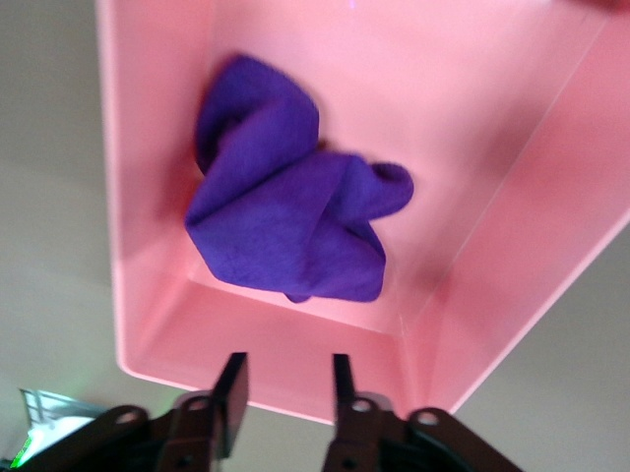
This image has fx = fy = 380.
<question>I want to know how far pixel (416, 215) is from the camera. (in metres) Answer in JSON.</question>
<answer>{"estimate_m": 0.296}</answer>
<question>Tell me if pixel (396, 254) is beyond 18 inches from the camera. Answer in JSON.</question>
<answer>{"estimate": false}</answer>
